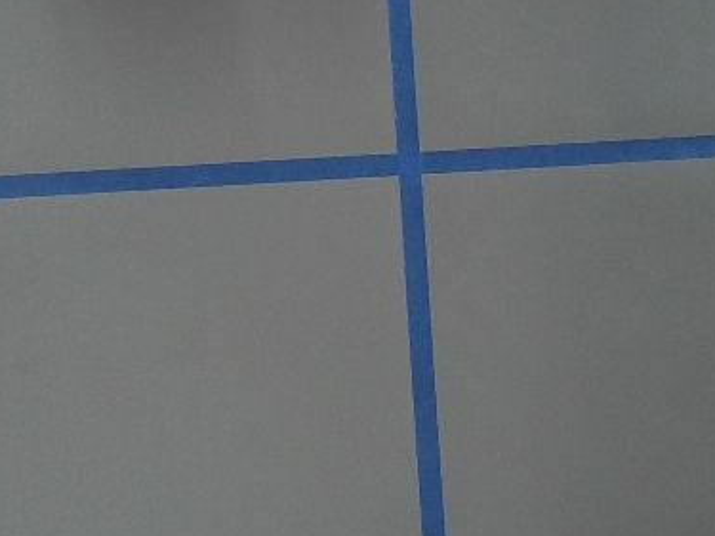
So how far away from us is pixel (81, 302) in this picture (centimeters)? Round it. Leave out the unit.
38

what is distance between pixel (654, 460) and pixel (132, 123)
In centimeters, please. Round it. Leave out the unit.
27

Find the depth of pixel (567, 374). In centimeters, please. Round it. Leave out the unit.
39

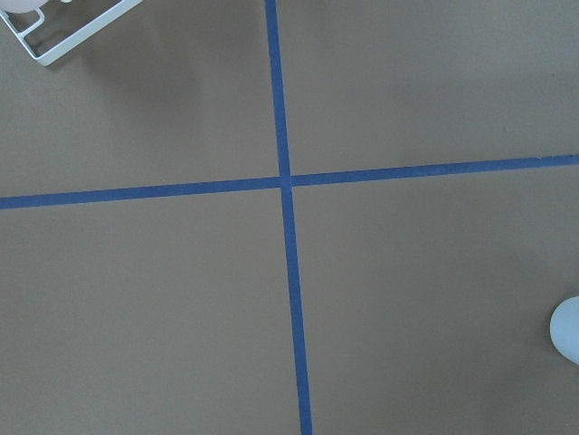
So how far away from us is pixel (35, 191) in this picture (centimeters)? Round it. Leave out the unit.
37

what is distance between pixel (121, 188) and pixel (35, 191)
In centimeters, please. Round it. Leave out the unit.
7

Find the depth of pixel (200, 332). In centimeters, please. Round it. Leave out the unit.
37

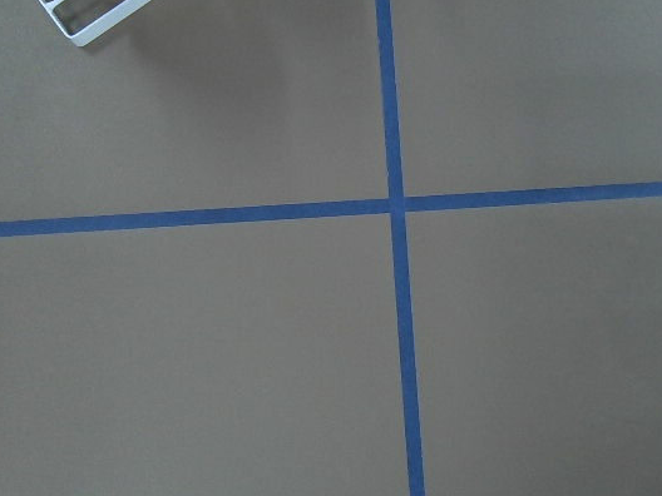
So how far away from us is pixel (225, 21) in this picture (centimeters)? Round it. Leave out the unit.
40

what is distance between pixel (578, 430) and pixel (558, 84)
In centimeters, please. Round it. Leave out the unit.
23

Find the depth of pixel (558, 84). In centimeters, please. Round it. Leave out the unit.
39

